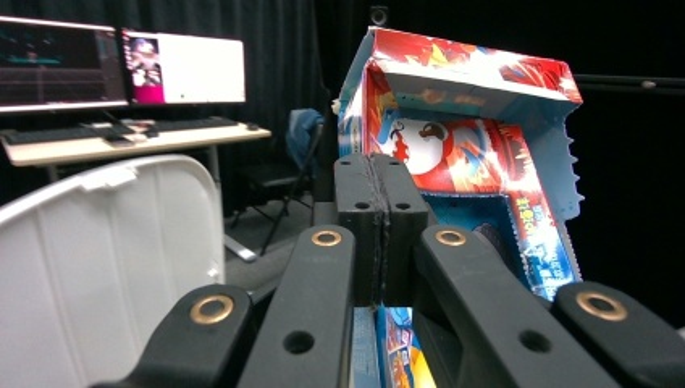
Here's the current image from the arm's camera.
I'd like to know the distance between point <265, 104> and point <126, 118>. Report lengths in feet. No need to be exact. Number only. 3
Can you see whether point <12, 149> or point <60, 320> is farther from the camera? point <12, 149>
Please report the distance between the lens and point <265, 104>. Report lengths in feet. No need to be exact. Number only. 8
From this vantage point, how far off is point <126, 118>? Report lengths in feet. No need to be exact. Number only. 6
Point <233, 185>: how much farther than point <304, 269>? Report lengths in feet. No need to be exact. Number only. 7
distance from camera to point <133, 39>? Report lengths in feet. No need to be exact. Number only. 6
